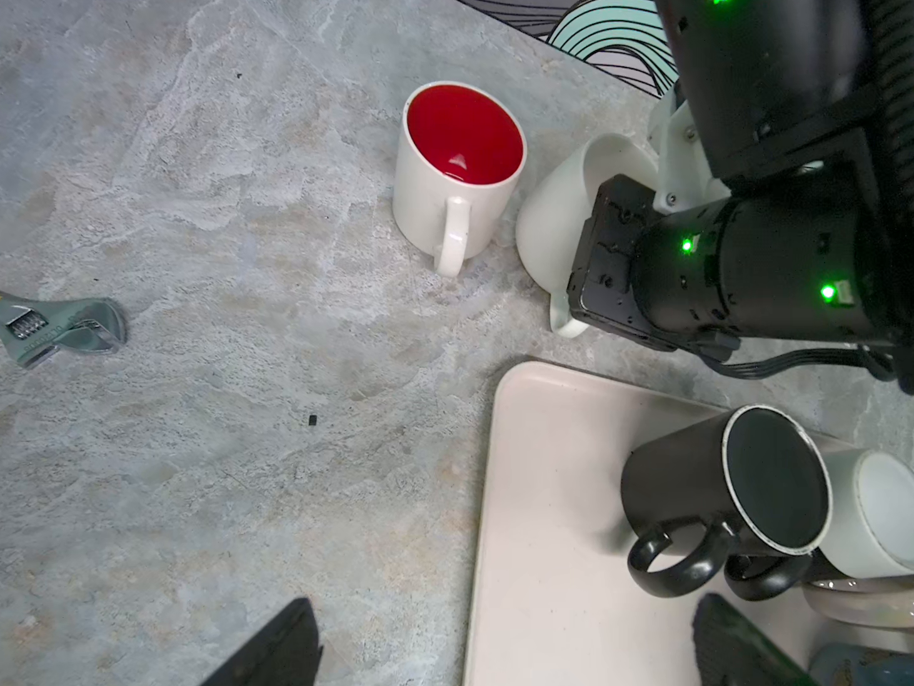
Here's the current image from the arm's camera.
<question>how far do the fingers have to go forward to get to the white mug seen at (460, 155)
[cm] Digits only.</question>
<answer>30.0</answer>
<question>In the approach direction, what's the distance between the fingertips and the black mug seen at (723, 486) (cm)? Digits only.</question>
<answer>11.4</answer>
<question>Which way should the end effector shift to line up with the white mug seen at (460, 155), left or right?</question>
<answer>left</answer>
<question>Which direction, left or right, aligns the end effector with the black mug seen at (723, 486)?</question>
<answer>right</answer>
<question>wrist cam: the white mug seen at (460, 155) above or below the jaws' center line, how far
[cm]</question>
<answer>8.3 up</answer>
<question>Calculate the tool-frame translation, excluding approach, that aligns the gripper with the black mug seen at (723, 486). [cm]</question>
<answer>11.9 right; 6.4 down</answer>
